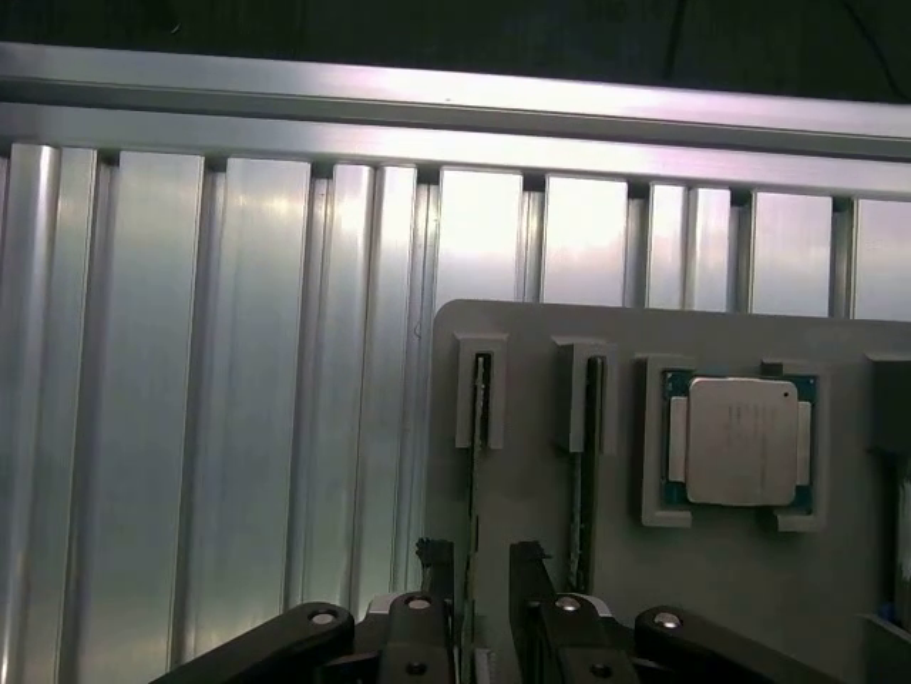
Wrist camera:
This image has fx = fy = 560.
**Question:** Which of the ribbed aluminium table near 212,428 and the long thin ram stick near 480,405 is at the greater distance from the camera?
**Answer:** ribbed aluminium table

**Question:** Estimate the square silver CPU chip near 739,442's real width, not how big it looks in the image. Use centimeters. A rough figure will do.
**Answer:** 4

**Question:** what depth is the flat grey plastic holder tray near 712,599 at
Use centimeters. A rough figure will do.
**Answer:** 20

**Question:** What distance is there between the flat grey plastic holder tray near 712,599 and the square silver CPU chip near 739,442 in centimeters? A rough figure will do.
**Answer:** 6

